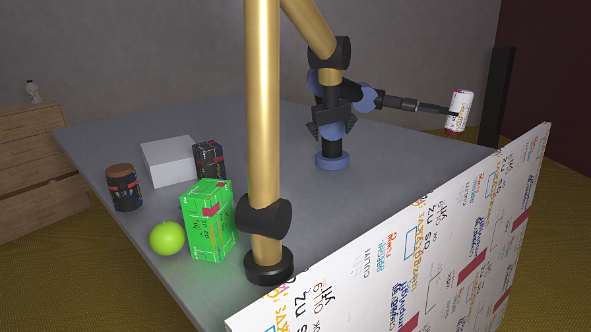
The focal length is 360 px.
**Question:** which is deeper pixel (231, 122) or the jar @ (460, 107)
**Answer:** pixel (231, 122)

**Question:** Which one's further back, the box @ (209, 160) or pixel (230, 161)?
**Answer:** pixel (230, 161)

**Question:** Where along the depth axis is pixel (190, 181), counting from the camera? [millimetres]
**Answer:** 1135 millimetres

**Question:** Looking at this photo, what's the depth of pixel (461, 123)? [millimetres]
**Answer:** 1114 millimetres

